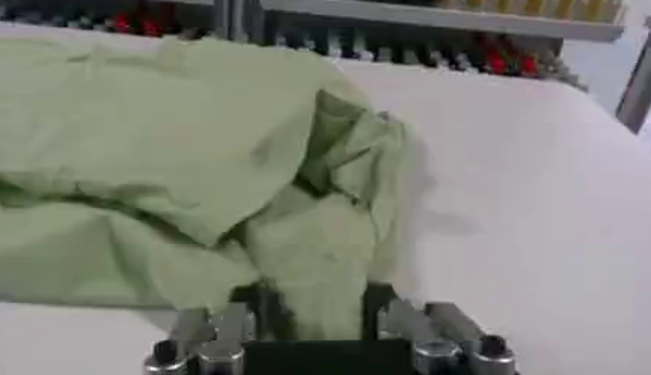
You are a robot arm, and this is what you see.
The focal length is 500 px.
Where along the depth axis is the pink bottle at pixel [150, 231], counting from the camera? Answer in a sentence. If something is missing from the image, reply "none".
none
